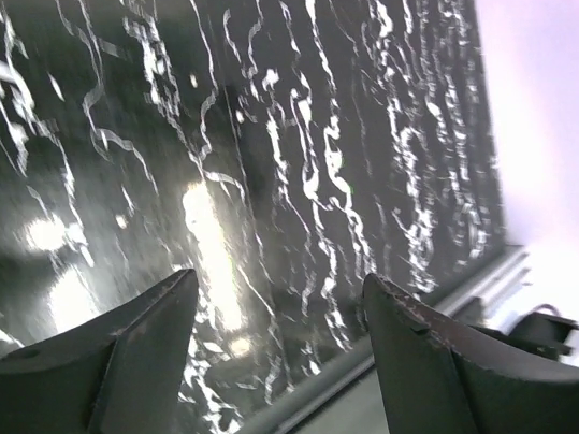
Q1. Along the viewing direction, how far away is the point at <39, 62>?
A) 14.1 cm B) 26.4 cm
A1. B) 26.4 cm

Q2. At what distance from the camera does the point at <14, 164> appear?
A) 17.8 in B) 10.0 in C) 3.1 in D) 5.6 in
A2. B) 10.0 in

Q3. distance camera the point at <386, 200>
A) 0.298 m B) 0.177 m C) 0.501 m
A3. C) 0.501 m

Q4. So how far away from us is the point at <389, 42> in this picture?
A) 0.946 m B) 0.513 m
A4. B) 0.513 m

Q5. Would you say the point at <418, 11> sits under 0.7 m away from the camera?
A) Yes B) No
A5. A) Yes

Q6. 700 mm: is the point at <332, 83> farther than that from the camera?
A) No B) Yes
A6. A) No

